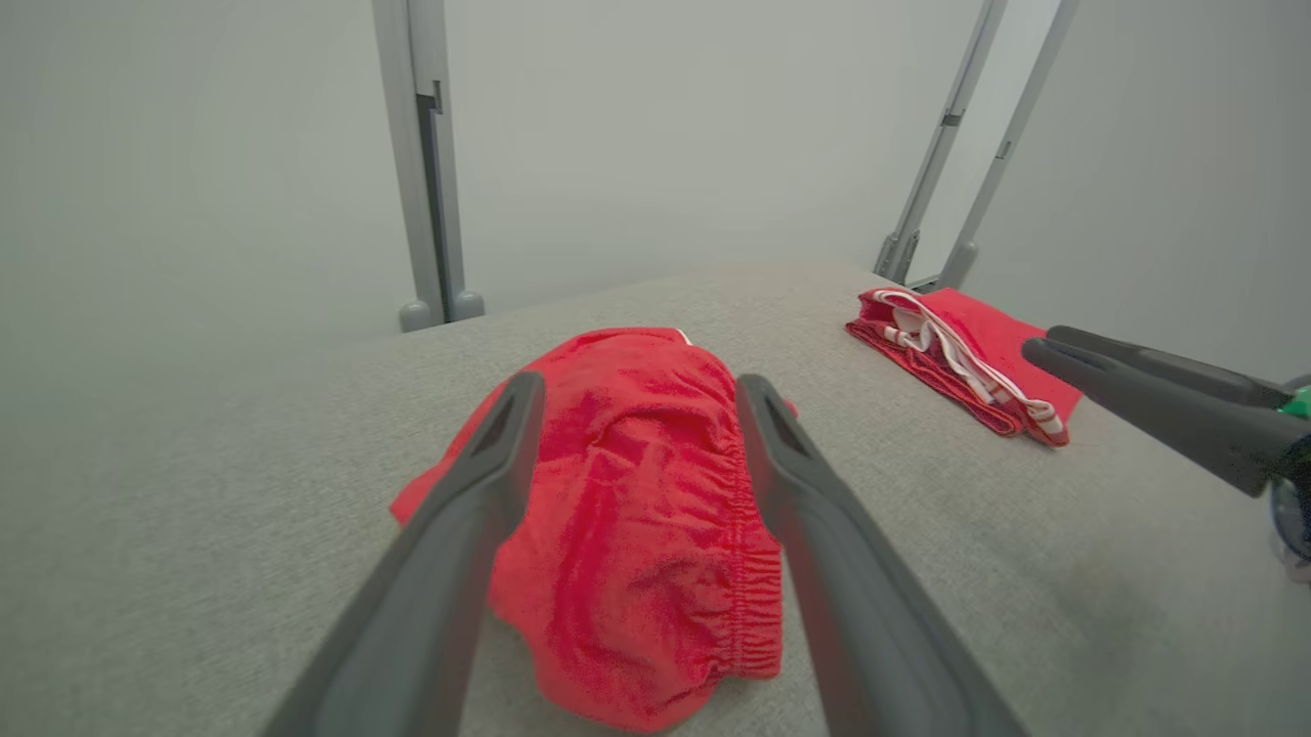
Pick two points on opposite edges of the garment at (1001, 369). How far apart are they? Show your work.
Actual span ≈ 16.3 cm
Endpoints: (883, 289), (1068, 415)
Span in the image = √((1068 - 883)² + (415 - 289)²) = 224 px
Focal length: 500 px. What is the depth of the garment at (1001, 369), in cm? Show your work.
Distance = focal length · actual span / span in the image = 500 · 16.3 / 224 = 36.4 cm
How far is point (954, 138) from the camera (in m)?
1.008
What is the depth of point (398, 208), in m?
0.575
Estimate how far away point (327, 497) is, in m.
0.238
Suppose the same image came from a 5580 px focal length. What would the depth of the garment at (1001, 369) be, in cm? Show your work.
Distance = focal length · actual span / span in the image = 5580 · 16.3 / 224 = 406.0 cm
